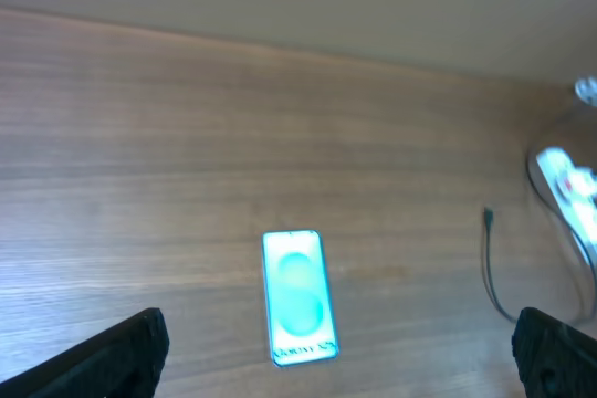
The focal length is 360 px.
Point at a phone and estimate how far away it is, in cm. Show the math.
Location: (300, 305)
Edge pixels: (289, 231), (306, 362)
Apparent size = √((306 - 289)² + (362 - 231)²) = 132 px
Actual size ≈ 14.5 cm
Distance from the camera = focal length · actual size / apparent size = 360 · 14.5 / 132 = 39.5 cm
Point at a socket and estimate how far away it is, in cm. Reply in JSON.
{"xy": [594, 90], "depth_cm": 79.9}
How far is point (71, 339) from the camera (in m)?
0.323
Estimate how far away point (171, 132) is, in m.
0.450
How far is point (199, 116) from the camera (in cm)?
47.3
